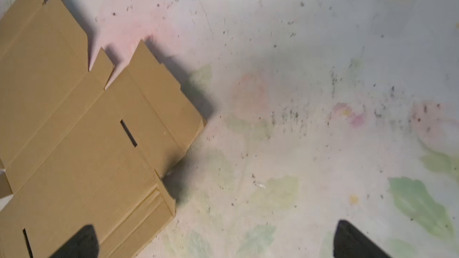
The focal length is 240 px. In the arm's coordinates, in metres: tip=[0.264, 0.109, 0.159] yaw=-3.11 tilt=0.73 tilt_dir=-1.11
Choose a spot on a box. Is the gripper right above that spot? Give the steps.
Box: pixel (58, 133)
Spot straight below the gripper: (265, 182)
Offset right in the image ≈ -0.280 m
Offset up in the image ≈ 0.050 m
Image right, in the arm's axes = (cos(yaw), sin(yaw)) = (cos(-3.11), sin(-3.11)) = (-1.000, -0.032)
Image up, in the arm's axes = (-sin(yaw), cos(yaw)) = (0.032, -1.000)
Move = offset right · image right + offset up · image up = -0.280 · (-1.000, -0.032) + 0.050 · (0.032, -1.000) = (0.282, -0.041) m
Goal = tip + move = (0.264, 0.109) + (0.282, -0.041) = (0.546, 0.068) m
Length of the move = √(0.282² + (-0.041)²) = 0.285 m
Lined up (within 0.02 m)? 0.285 ≥ 0.02, so no
